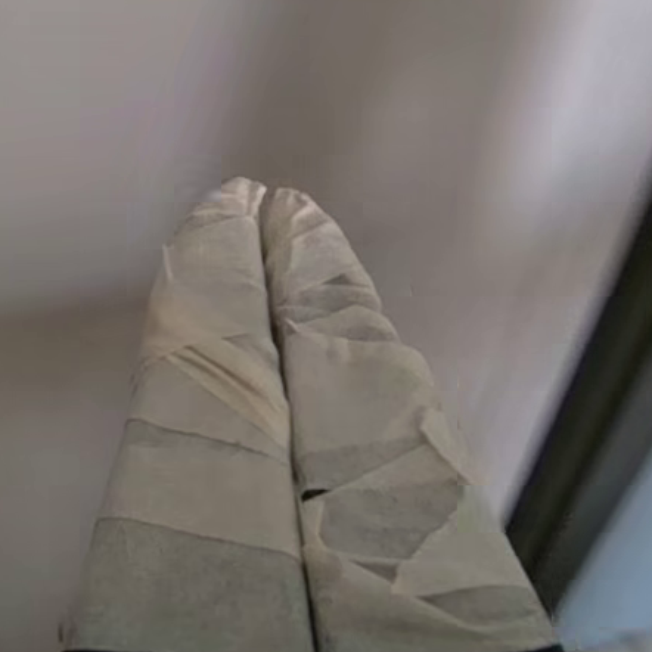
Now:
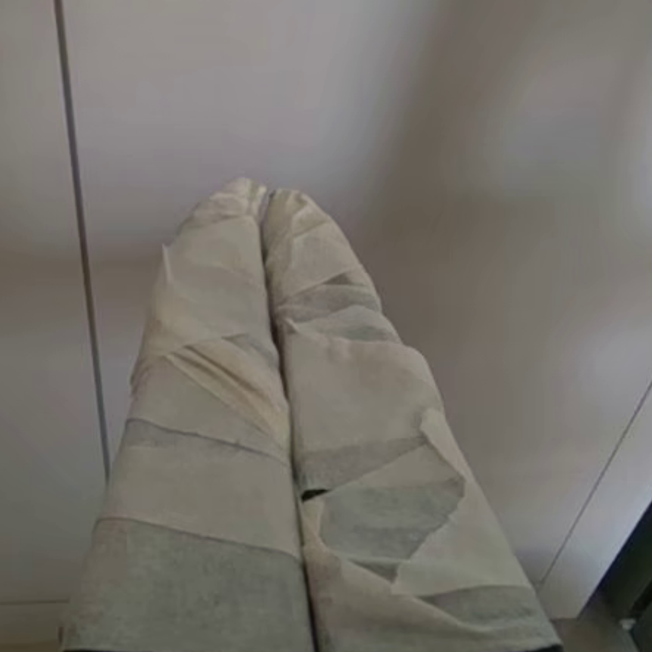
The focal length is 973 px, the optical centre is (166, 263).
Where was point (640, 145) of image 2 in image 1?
[453, 167]
